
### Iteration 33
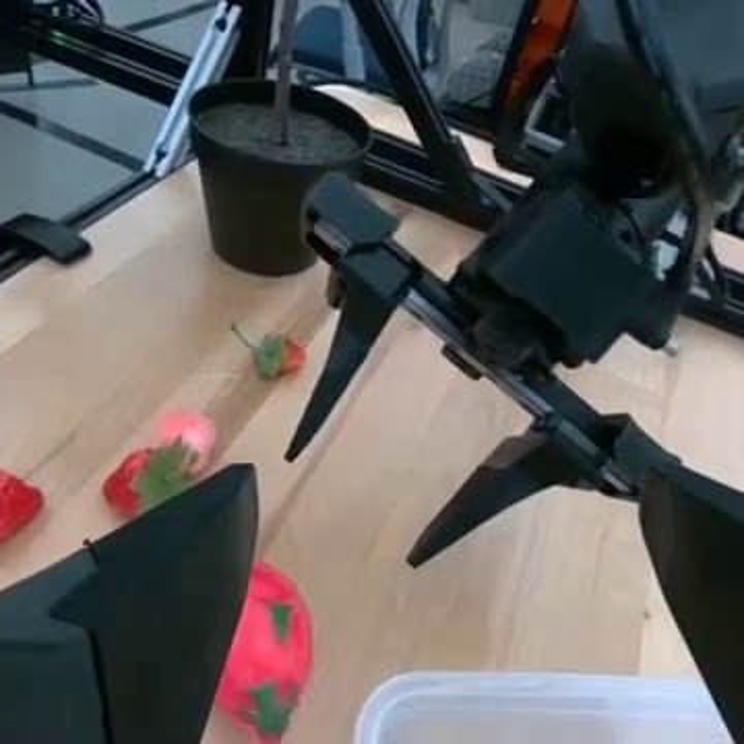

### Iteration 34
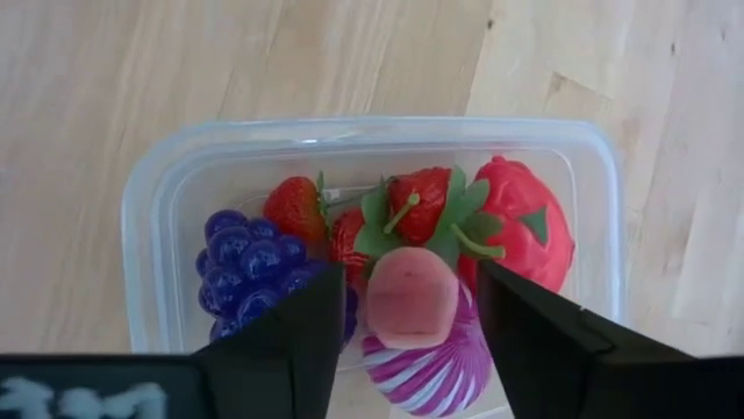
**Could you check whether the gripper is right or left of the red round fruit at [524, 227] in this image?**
Left

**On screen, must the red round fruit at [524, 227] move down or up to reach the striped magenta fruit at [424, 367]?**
Down

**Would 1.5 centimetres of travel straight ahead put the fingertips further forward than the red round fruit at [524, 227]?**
No

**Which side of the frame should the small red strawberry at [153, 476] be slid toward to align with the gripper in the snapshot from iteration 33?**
Right

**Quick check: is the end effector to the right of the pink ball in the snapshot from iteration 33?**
Yes

